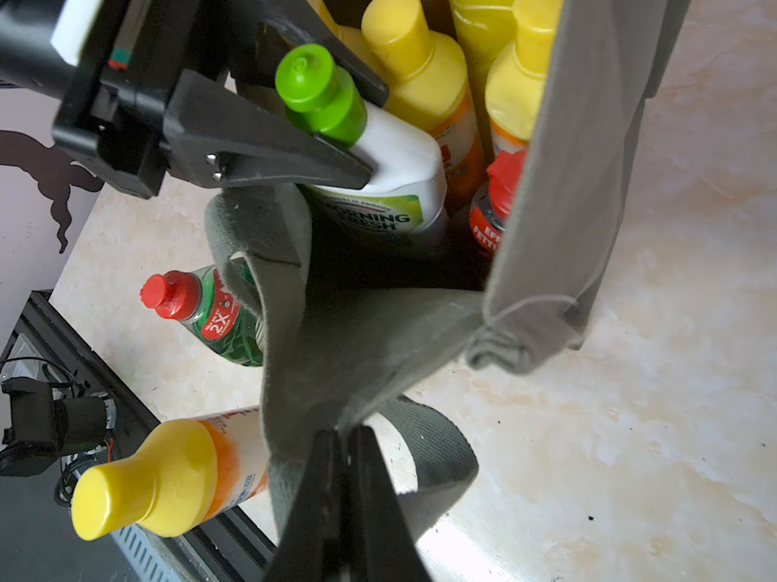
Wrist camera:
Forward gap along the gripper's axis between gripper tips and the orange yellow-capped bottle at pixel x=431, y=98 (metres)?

0.138 m.

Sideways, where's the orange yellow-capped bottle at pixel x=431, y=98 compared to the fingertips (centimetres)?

Right by 4.2 cm.

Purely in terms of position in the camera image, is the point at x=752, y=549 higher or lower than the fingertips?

Lower.

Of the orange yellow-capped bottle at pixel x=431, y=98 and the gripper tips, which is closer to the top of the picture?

The orange yellow-capped bottle at pixel x=431, y=98.

